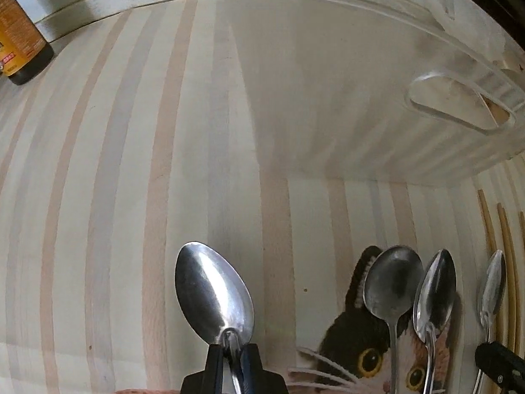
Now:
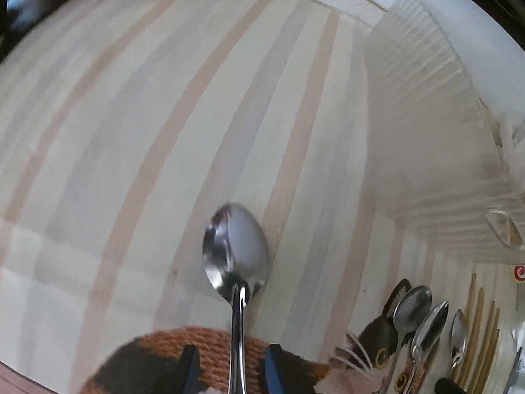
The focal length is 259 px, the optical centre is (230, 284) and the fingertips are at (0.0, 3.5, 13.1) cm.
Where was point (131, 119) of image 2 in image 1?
[26, 224]
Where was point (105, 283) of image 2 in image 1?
[51, 370]
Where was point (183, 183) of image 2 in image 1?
[72, 264]
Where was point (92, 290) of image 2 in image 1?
[46, 379]
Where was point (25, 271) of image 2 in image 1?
[6, 374]
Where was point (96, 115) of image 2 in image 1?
[5, 233]
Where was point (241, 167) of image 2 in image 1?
[110, 222]
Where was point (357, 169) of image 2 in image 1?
[243, 140]
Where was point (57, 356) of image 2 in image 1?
out of view
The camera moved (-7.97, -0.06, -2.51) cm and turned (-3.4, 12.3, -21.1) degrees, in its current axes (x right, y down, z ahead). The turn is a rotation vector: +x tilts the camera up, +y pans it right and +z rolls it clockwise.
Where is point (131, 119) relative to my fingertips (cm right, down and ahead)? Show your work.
Match in image 1: (26, 224)
Lens distortion: too large to triangulate
Depth: about 12.4 cm
Right of the camera: about -5.9 cm
Down from the camera: about -9.9 cm
Offset = (right, down, depth) - fingertips = (-5.9, -9.9, 12.4) - (0.0, 3.5, 13.1) = (-5.9, -13.4, -0.7) cm
Would the fingertips close on that exact spot? no
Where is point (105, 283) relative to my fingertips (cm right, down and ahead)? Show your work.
Match in image 1: (51, 370)
Lens distortion: too large to triangulate
Depth: about 12.4 cm
Right of the camera: about -6.5 cm
Down from the camera: about 0.0 cm
Offset = (right, down, depth) - fingertips = (-6.5, 0.0, 12.4) - (0.0, 3.5, 13.1) = (-6.5, -3.5, -0.7) cm
Would the fingertips close on that exact spot? no
